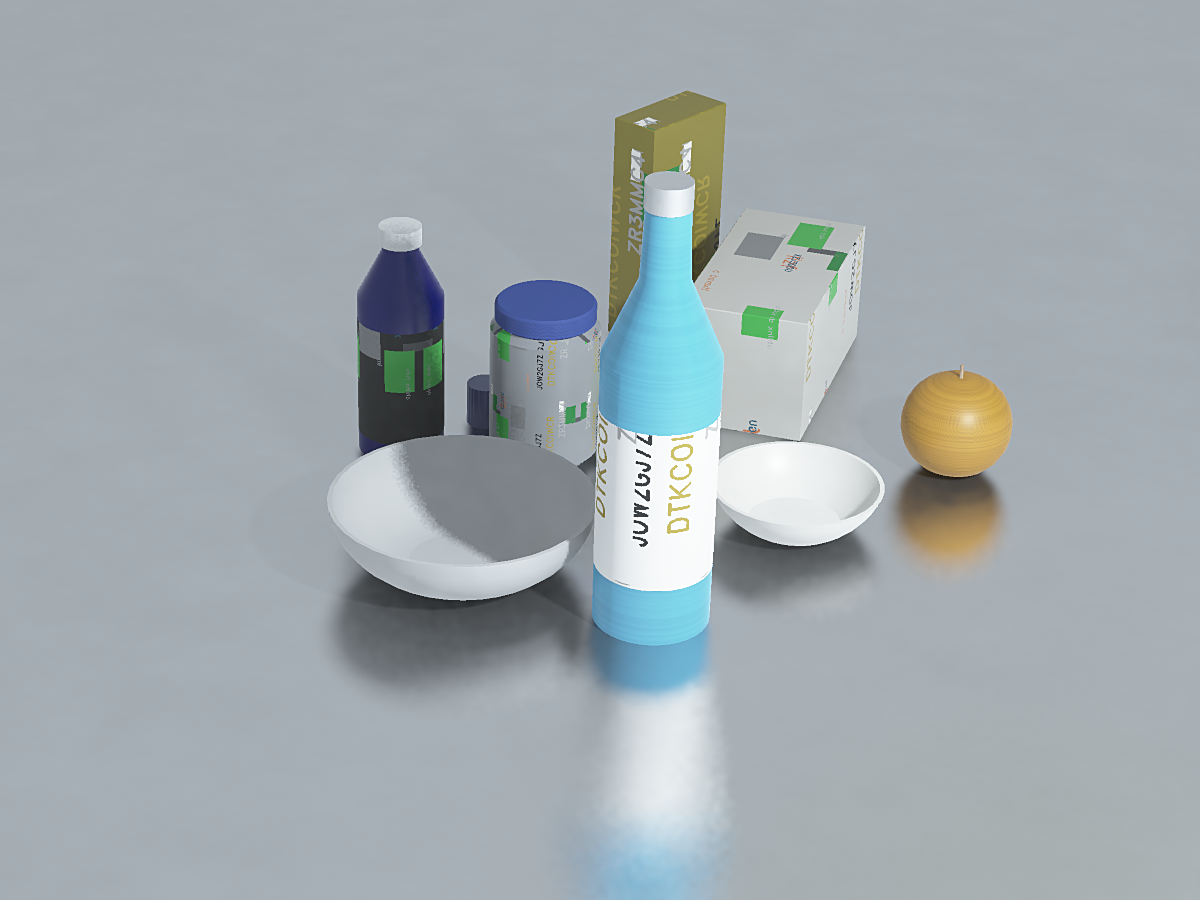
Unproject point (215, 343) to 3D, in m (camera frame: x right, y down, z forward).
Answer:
(-0.295, -0.082, 2.078)

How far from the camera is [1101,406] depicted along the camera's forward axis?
2.028m

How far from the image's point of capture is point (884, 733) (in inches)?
64.41

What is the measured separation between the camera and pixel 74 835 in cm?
152.3

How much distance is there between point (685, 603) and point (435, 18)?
119.1 cm

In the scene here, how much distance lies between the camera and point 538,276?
220.4 cm

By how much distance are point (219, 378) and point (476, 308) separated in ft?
0.754

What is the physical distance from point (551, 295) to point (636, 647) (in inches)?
11.76

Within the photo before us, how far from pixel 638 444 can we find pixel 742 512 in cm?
17.4

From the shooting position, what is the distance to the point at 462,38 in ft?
8.857

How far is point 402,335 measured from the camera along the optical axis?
1.869 metres

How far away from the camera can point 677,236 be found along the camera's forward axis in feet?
5.280

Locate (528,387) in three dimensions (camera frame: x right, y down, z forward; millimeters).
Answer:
(-49, -43, 1875)

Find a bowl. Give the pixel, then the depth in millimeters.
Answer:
(462,514), 1839 millimeters

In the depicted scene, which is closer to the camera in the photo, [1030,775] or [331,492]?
[1030,775]

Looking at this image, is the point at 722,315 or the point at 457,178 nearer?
the point at 722,315

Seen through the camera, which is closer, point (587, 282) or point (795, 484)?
point (795, 484)

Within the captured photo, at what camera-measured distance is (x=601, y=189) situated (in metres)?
2.369
